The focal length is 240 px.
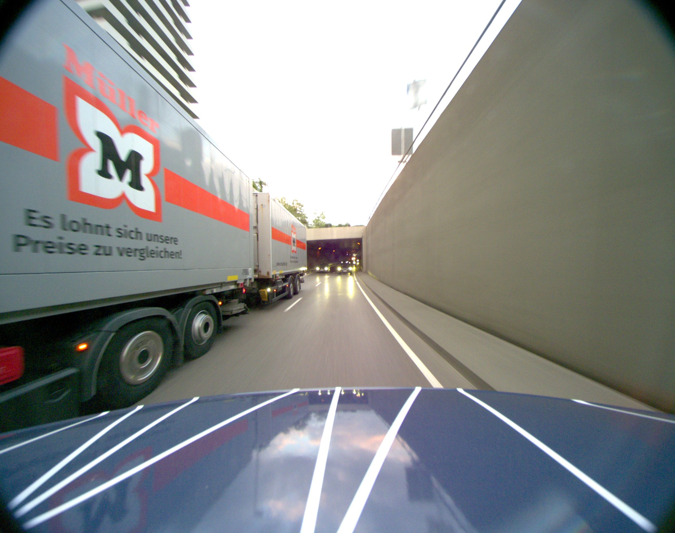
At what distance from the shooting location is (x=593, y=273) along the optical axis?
7.86 feet

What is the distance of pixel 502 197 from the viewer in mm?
3806

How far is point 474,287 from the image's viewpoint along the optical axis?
4.53m

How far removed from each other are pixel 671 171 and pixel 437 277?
4.53 meters

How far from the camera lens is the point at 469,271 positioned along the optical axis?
4704mm

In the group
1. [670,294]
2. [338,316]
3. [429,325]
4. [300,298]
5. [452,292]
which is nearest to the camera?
[670,294]

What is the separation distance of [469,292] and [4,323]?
578 cm

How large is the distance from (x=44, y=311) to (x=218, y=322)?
339cm

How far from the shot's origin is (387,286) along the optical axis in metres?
13.4

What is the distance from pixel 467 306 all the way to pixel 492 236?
1521 mm

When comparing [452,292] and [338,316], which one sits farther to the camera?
[338,316]

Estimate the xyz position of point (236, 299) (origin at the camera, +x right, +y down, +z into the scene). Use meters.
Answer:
(-2.52, 0.75, 5.84)

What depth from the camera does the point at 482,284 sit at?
168 inches

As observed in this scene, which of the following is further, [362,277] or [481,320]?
[362,277]

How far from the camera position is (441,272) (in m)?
6.04

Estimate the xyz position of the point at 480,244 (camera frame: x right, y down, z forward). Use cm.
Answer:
(261, -46, 437)

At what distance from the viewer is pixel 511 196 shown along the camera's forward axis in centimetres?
360

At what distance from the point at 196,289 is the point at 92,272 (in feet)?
5.40

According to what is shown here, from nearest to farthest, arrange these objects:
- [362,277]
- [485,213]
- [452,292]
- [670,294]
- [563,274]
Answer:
[670,294] → [563,274] → [485,213] → [452,292] → [362,277]

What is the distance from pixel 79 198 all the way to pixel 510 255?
5.17m

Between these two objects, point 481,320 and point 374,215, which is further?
point 374,215

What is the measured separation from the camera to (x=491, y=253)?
4023 mm

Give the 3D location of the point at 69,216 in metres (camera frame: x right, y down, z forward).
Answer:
(-2.35, -0.46, 2.07)
